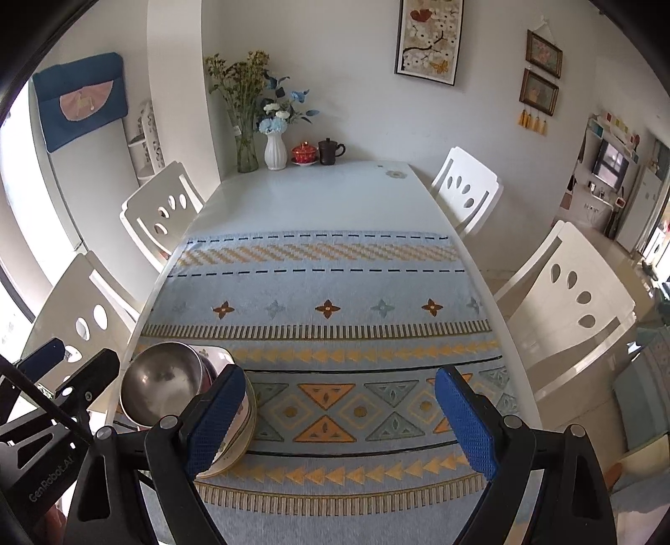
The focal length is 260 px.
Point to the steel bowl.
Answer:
(163, 386)

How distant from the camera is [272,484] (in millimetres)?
270

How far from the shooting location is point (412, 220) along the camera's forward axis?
689 mm

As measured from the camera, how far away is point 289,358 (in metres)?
0.40

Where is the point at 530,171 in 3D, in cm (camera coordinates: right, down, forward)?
(106.0, -69.6, 100.1)

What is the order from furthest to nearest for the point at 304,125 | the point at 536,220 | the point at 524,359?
the point at 536,220 > the point at 304,125 > the point at 524,359

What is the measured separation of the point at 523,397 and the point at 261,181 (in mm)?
1011

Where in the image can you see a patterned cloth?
(326, 310)

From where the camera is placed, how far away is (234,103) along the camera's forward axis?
719mm

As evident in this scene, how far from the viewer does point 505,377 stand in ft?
1.23

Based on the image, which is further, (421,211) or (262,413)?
(421,211)

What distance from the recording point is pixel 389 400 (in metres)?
0.36

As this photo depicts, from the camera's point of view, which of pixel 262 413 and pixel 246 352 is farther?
pixel 246 352

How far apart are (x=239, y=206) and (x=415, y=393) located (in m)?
0.71

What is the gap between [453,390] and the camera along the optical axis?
9.3 cm

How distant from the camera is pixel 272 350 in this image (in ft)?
1.35

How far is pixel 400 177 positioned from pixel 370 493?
998 mm

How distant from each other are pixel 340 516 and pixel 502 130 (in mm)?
1480

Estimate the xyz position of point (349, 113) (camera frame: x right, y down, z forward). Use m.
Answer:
(0.045, -0.754, 0.863)
